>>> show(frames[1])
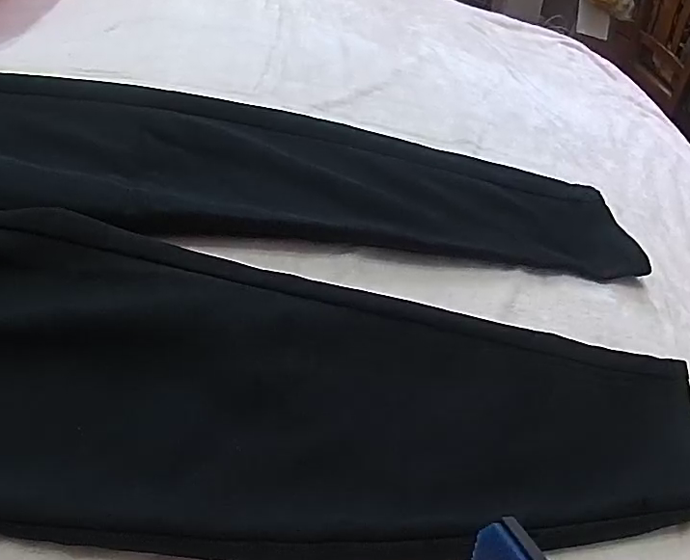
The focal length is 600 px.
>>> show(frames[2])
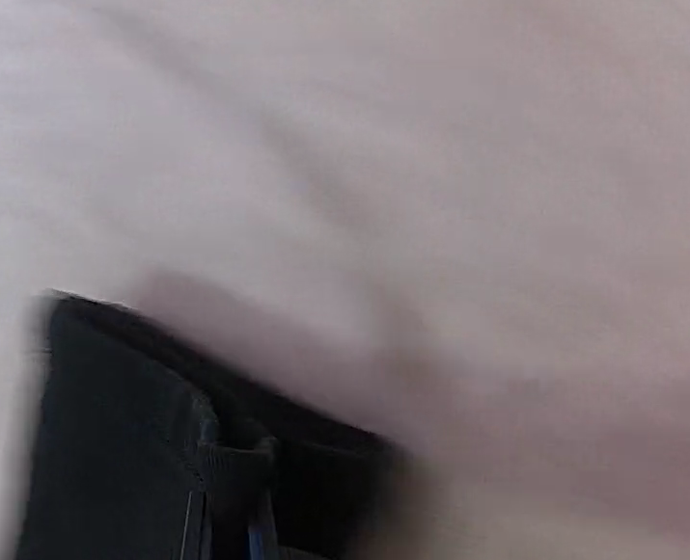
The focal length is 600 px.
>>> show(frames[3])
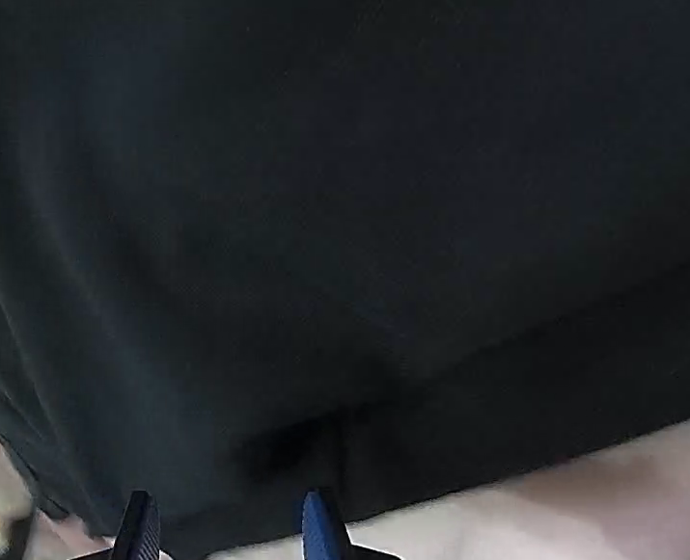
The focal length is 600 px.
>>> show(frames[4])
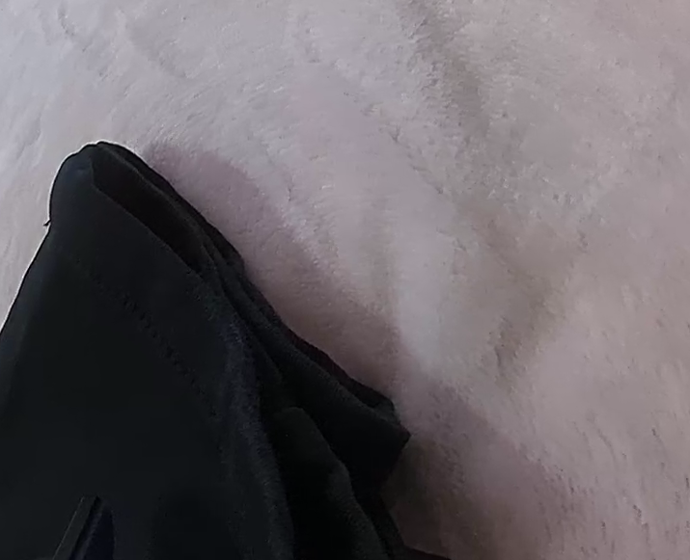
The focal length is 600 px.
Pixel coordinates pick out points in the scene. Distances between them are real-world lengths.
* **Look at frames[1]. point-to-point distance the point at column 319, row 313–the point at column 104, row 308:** 12.1 cm.
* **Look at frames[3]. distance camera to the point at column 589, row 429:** 10.1 cm.
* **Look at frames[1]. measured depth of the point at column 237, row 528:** 23.4 cm.
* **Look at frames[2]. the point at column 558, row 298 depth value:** 13.6 cm.
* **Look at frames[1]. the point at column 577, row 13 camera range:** 187.0 cm.
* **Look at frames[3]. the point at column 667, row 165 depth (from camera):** 7.2 cm.
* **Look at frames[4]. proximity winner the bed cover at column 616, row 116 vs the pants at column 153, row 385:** The bed cover.
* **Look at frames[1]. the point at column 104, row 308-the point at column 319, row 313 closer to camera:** The point at column 104, row 308.
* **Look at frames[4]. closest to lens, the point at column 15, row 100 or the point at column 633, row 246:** The point at column 633, row 246.
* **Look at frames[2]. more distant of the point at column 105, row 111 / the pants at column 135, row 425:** The point at column 105, row 111.
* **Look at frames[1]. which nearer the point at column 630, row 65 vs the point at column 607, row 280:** The point at column 607, row 280.
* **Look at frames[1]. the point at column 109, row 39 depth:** 56.8 cm.
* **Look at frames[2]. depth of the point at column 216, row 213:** 19.3 cm.
